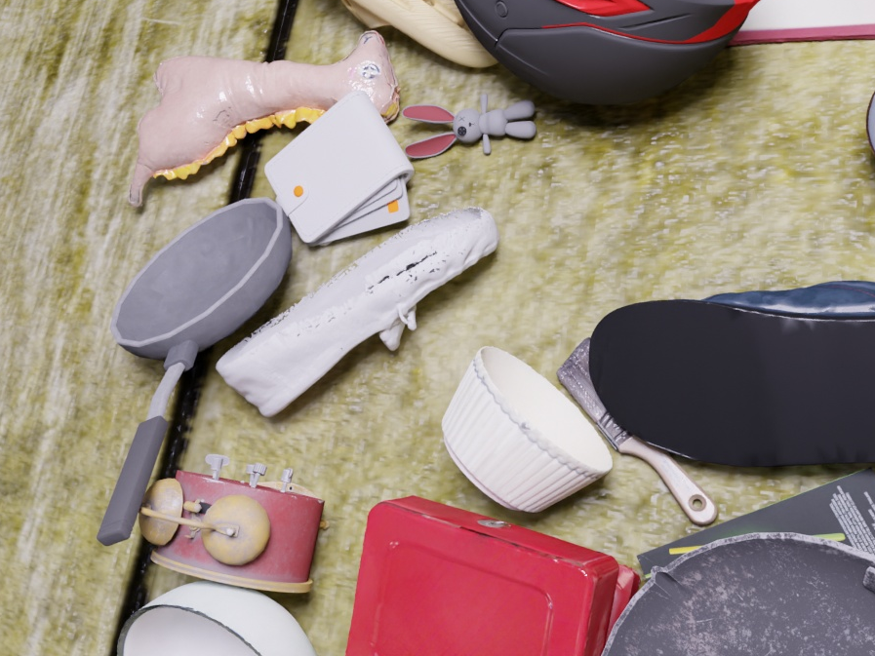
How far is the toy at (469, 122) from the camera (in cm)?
74.9
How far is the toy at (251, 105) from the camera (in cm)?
83.8
